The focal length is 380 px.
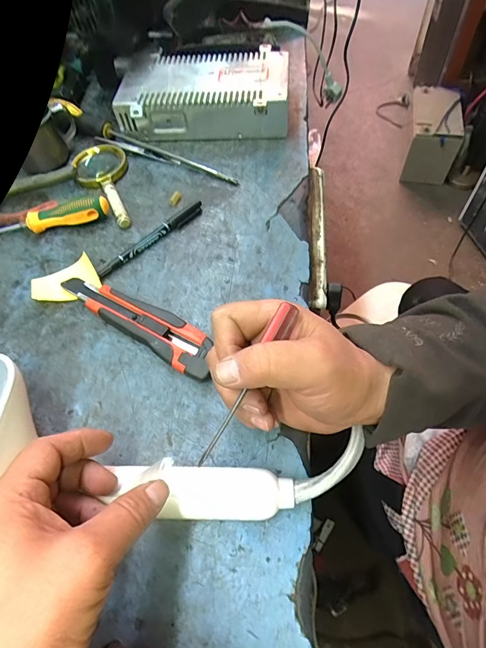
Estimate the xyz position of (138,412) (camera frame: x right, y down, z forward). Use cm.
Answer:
(-8.7, 7.4, 31.6)

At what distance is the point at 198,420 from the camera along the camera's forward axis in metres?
0.309

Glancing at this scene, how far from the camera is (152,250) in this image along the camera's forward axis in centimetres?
40.5

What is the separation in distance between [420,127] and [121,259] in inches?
60.50

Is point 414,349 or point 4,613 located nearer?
point 4,613

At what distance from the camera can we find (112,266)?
1.267ft

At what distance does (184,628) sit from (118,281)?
29.2 cm

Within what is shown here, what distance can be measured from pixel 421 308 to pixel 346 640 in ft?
2.975

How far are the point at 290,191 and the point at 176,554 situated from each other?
1.214 feet

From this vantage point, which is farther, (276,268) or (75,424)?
(276,268)

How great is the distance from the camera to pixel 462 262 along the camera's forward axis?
4.451 ft

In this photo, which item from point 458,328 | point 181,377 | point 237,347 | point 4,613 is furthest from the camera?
point 181,377

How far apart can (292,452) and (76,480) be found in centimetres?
15.4

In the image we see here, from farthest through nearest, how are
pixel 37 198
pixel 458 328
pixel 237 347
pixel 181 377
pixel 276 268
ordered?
pixel 37 198
pixel 276 268
pixel 181 377
pixel 458 328
pixel 237 347

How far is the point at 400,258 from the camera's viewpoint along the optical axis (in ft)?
4.589

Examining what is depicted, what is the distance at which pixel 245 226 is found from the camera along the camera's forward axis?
0.416 metres

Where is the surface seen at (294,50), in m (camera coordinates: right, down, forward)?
(0.083, -0.444, 0.623)

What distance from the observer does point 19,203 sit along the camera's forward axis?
0.458m

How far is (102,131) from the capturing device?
1.633ft

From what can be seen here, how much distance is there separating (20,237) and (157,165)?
18.3 centimetres

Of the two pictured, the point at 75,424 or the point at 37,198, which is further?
the point at 37,198

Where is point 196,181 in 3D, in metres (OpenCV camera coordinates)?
(-0.056, -0.173, 0.461)

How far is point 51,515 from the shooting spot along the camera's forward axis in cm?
20.0
